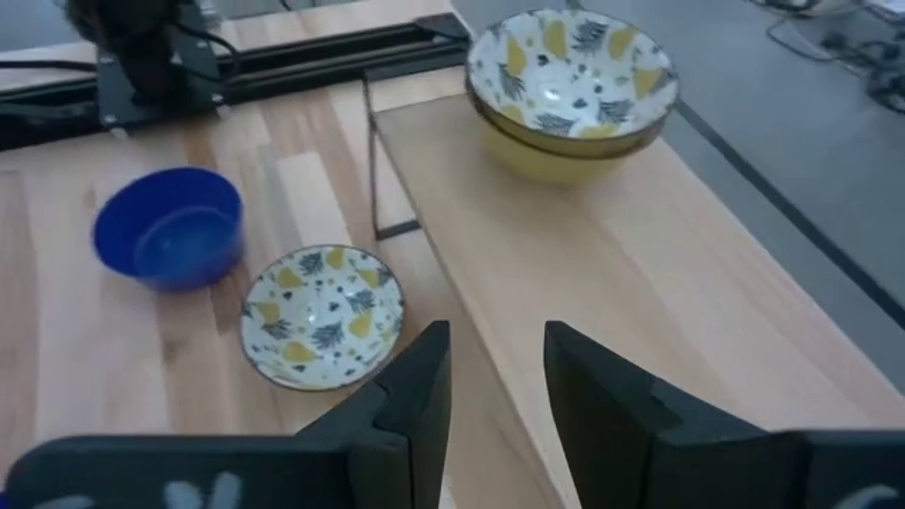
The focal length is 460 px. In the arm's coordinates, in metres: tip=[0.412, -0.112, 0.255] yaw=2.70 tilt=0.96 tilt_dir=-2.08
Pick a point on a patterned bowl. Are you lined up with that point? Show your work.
Patterned bowl: pixel (321, 306)
Spot straight below the gripper: (431, 492)
Offset right in the image: about -0.098 m
Offset up in the image: about 0.139 m
Image right, in the arm's axes = (cos(yaw), sin(yaw)) = (cos(2.70), sin(2.70)) = (-0.904, 0.427)
Image up, in the arm's axes = (-sin(yaw), cos(yaw)) = (-0.427, -0.904)
Move = offset right * image right + offset up * image up = -0.098 * (-0.904, 0.427) + 0.139 * (-0.427, -0.904) = (0.029, -0.168) m
Goal = tip + move = (0.412, -0.112) + (0.029, -0.168) = (0.441, -0.280) m
Distance to move = sqrt(0.029^2 + (-0.168)^2) = 0.170 m
Lined up (within 0.02 m)? 0.170 >= 0.02, so no
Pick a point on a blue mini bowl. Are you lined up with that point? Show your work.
Blue mini bowl: pixel (167, 226)
Spot straight below the gripper: (431, 492)
Offset right in the image: about -0.257 m
Offset up in the image: about 0.220 m
Image right, in the arm's axes = (cos(yaw), sin(yaw)) = (cos(2.70), sin(2.70)) = (-0.904, 0.427)
Image up, in the arm's axes = (-sin(yaw), cos(yaw)) = (-0.427, -0.904)
Move = offset right * image right + offset up * image up = -0.257 * (-0.904, 0.427) + 0.220 * (-0.427, -0.904) = (0.138, -0.309) m
Goal = tip + move = (0.412, -0.112) + (0.138, -0.309) = (0.550, -0.421) m
Distance to move = sqrt(0.138^2 + (-0.309)^2) = 0.338 m
Lined up (within 0.02 m)? 0.338 >= 0.02, so no
